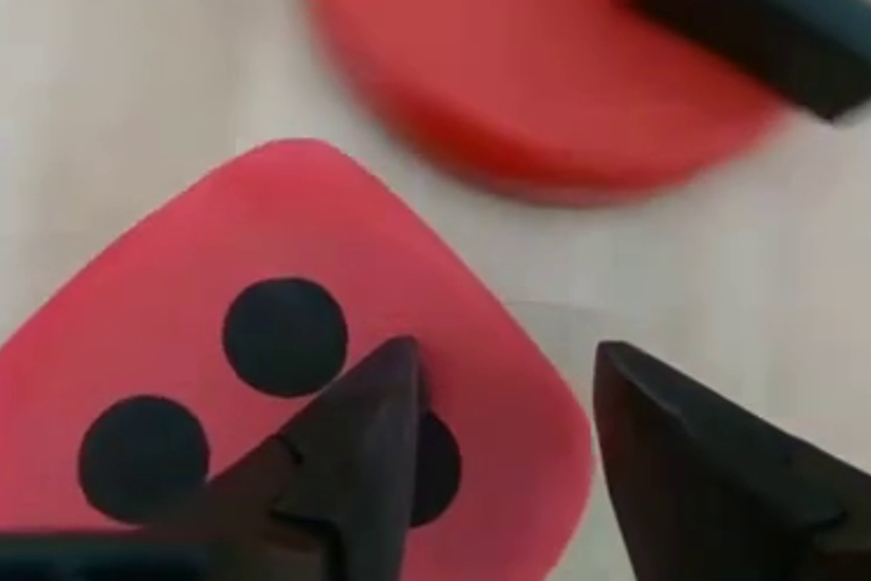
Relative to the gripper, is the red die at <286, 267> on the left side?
Yes
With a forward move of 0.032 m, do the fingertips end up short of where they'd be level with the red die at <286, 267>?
No
